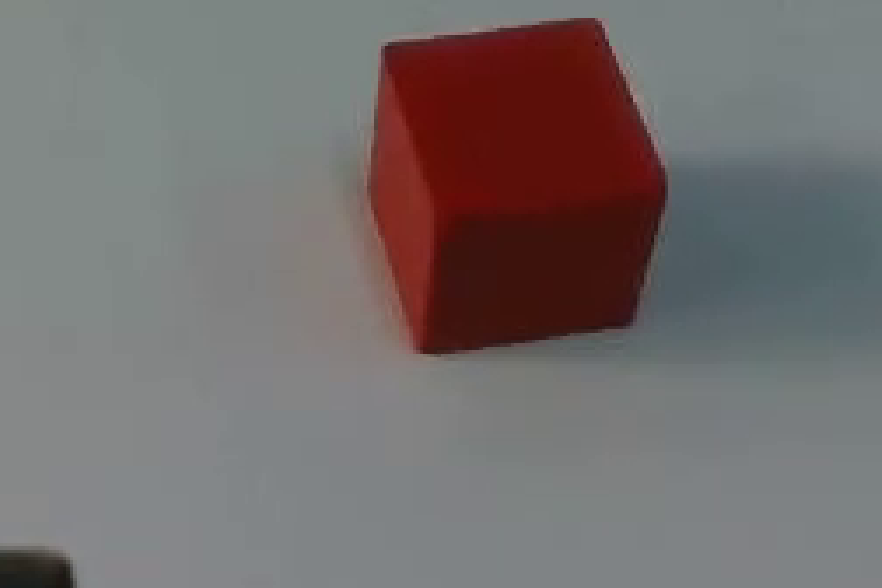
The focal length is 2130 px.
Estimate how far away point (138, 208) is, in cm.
49.4
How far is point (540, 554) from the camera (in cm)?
43.5
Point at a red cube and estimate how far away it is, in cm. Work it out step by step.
Position in the image: (516, 159)
Edges: (495, 33), (537, 338)
Size in the image = sqrt((537 - 495)^2 + (338 - 33)^2) = 308 px
Actual size ≈ 6.7 cm
Distance = focal length * actual size / size in the image = 2130 * 6.7 / 308 = 46.3 cm
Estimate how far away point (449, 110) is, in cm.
44.6
